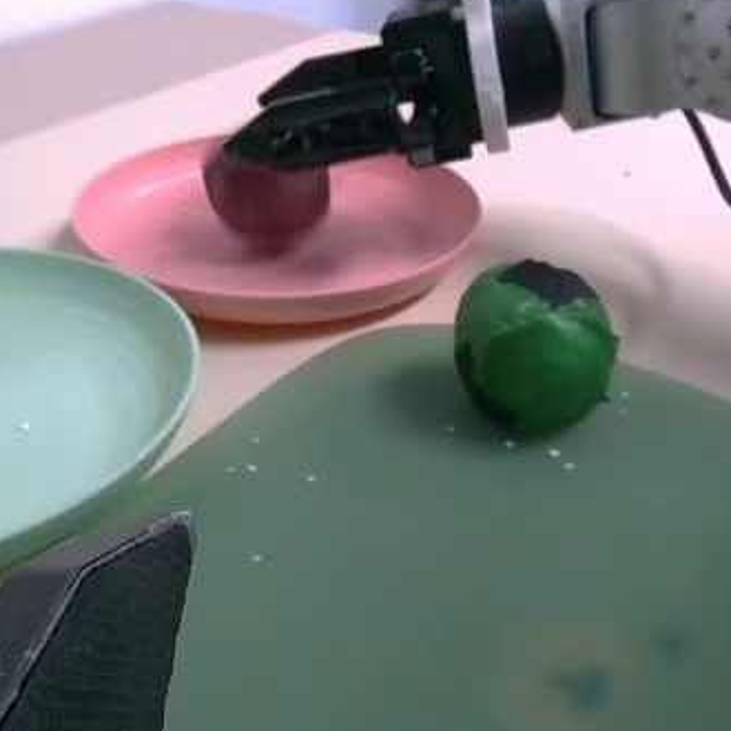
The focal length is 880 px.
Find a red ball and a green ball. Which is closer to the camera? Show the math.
Red ball: pixel (273, 207), depth ≈ 39.2 cm
Green ball: pixel (534, 342), depth ≈ 28.2 cm
Depths: 28.2 < 39.2
Closer: green ball
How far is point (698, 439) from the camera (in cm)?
31.5
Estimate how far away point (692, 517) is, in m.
0.283
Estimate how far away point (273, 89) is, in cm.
36.0
